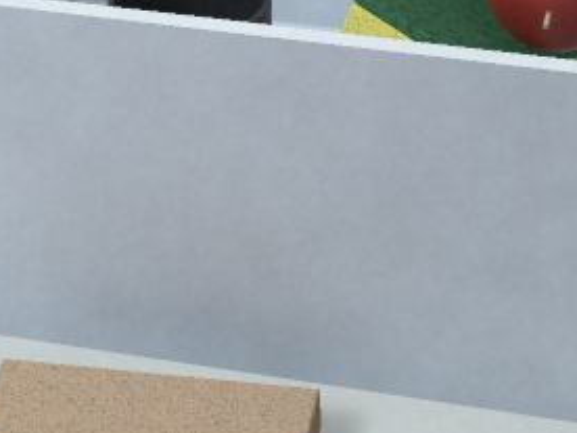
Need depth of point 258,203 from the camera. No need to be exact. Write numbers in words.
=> Sixty-nine centimetres
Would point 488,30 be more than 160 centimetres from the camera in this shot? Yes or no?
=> No
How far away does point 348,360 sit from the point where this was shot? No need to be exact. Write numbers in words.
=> Seventy-three centimetres
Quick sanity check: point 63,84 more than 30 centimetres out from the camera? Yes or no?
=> Yes
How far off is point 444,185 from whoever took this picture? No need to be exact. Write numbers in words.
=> Sixty-six centimetres
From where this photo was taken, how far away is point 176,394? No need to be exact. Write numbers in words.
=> Seventy centimetres
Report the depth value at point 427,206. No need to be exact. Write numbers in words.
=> Sixty-seven centimetres
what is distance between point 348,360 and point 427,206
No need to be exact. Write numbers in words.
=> Nine centimetres
